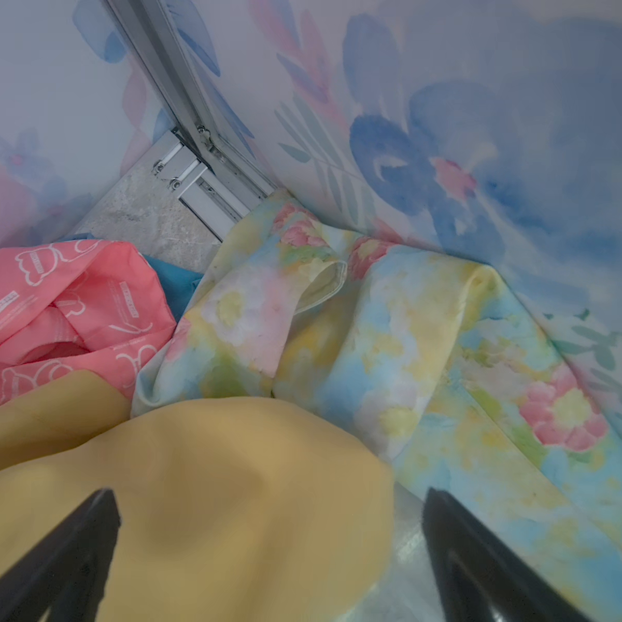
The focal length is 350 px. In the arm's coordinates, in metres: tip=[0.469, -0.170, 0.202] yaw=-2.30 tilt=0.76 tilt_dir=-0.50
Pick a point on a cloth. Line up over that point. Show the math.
Cloth: pixel (256, 495)
Where the gripper would land: (302, 463)
Offset right in the picture ≈ -0.025 m
Offset up in the picture ≈ -0.016 m
Picture right, in the arm's axes = (cos(yaw), sin(yaw)) = (cos(-2.30), sin(-2.30)) = (-0.666, -0.746)
Picture up, in the arm's axes = (-sin(yaw), cos(yaw)) = (0.746, -0.666)
Move = offset right * picture right + offset up * picture up = -0.025 * (-0.666, -0.746) + (-0.016) * (0.746, -0.666) = (0.005, 0.029) m
Goal = tip + move = (0.469, -0.170) + (0.005, 0.029) = (0.474, -0.141) m
Distance to move = sqrt(0.005^2 + 0.029^2) = 0.029 m
Lined up already (within 0.02 m)? 0.029 >= 0.02, so no
